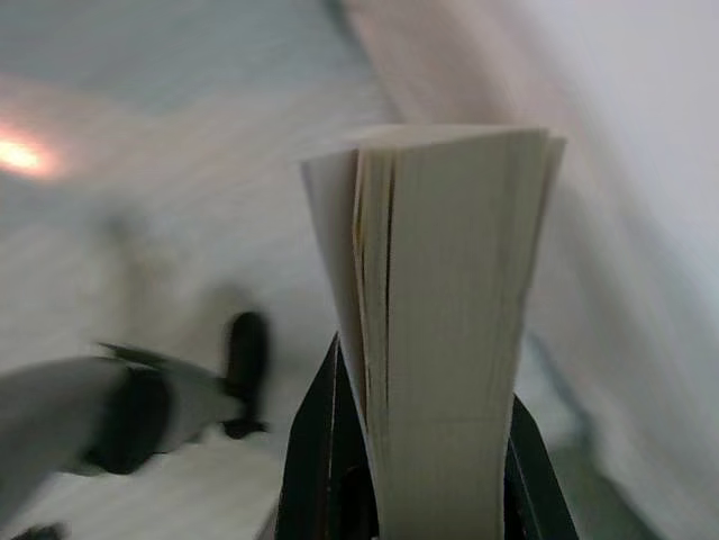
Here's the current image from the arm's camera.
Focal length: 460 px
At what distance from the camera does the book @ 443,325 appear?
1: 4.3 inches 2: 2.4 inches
2: 2.4 inches
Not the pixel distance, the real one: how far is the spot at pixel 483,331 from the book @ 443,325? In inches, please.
0.2 inches.
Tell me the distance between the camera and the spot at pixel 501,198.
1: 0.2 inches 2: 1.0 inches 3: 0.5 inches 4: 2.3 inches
4: 2.3 inches
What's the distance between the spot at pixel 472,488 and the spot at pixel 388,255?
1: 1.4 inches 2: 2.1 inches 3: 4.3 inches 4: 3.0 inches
1: 1.4 inches
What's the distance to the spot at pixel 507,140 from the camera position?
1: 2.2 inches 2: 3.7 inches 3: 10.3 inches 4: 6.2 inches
1: 2.2 inches
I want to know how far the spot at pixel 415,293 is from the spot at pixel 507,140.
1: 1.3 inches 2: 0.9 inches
2: 0.9 inches
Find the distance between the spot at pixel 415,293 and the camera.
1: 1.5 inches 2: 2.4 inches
2: 2.4 inches
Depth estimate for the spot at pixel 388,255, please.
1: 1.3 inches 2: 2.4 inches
2: 2.4 inches
